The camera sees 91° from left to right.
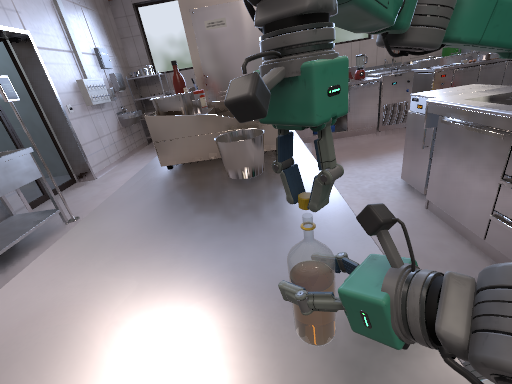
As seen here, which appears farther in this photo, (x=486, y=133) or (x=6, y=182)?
(x=6, y=182)

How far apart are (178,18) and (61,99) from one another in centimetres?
345.9

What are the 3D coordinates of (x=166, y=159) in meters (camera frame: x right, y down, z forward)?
(-0.416, -0.151, 1.167)

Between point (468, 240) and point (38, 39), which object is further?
point (38, 39)

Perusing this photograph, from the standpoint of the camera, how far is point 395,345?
0.720 ft

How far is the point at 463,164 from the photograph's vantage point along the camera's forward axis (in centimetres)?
161.5

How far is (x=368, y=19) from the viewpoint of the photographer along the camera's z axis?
0.974ft

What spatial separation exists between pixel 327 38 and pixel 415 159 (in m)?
2.555

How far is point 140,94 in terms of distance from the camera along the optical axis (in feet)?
20.590

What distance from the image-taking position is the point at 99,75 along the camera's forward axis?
4.829 metres

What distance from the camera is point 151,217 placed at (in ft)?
2.568

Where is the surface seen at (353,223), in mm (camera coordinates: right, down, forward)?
(233, 75, 599)

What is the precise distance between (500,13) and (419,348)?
1.714ft

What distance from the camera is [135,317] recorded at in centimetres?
44.4

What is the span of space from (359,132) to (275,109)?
4.571m

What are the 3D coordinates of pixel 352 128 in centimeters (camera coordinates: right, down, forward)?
(164.3, -108.1, 427.2)

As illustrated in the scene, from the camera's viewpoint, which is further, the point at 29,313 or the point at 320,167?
the point at 29,313

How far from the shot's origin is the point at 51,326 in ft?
1.487

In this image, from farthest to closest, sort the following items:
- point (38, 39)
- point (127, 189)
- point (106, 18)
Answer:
point (106, 18)
point (38, 39)
point (127, 189)

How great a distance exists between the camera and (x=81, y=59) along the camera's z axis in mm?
4292

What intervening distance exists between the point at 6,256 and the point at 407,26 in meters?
3.463

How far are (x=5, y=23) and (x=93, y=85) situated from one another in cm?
136.1

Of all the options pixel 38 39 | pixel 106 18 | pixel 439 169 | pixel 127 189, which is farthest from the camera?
pixel 106 18
